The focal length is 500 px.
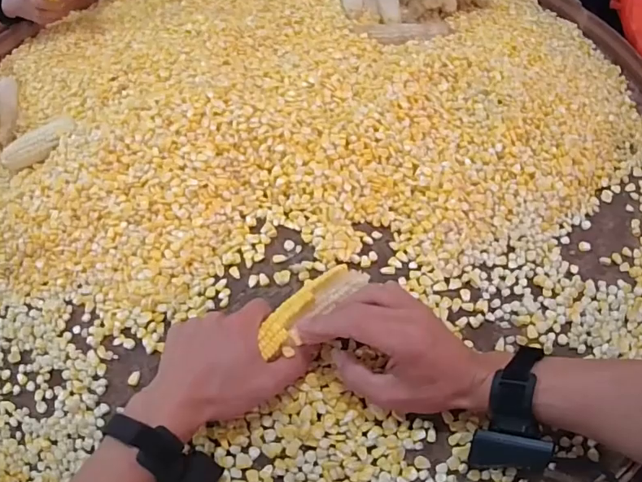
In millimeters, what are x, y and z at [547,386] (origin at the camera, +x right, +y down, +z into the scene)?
(172, 114, 344)

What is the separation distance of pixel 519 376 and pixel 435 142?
0.33 m

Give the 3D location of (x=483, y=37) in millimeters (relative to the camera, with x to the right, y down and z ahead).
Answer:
(262, -321, 723)

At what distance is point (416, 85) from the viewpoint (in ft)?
2.09

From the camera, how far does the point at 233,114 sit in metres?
0.59

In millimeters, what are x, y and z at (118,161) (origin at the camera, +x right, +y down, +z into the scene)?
(-241, -91, 554)

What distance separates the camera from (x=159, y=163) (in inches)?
21.75

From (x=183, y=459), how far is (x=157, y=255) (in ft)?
0.74

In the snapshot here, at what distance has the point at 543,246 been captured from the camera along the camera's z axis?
51.4 cm

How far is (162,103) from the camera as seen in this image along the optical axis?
1.941 feet

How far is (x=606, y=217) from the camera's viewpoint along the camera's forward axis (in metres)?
0.52

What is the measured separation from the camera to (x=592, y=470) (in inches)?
13.96

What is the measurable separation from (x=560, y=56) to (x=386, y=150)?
0.36m

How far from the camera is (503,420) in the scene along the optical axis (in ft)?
1.22

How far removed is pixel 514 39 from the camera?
0.71 metres
